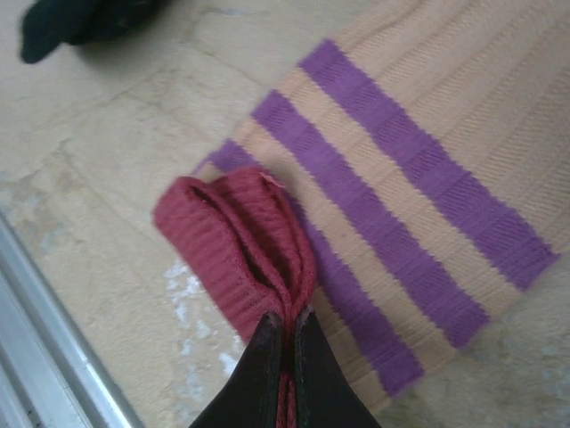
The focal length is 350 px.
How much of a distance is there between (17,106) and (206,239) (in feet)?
0.522

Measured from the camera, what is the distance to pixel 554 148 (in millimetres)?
89

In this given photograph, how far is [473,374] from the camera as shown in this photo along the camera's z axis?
9.1 centimetres

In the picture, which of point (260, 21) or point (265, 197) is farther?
point (260, 21)

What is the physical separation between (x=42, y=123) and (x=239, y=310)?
6.02 inches

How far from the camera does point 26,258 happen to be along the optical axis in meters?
0.170

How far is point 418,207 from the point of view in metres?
0.099

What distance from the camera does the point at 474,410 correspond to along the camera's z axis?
90 millimetres

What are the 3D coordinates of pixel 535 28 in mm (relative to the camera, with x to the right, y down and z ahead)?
(68, -49, 93)

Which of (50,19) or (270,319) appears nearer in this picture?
(270,319)

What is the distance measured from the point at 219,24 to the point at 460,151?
101 mm

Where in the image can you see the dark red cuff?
(240,250)

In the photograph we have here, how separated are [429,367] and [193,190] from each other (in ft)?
0.276

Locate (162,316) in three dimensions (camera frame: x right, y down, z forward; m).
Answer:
(-0.046, 0.040, 0.133)

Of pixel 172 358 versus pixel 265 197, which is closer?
pixel 265 197

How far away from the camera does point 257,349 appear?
7.0cm

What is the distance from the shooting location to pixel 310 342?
0.238ft

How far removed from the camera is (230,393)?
0.057 metres
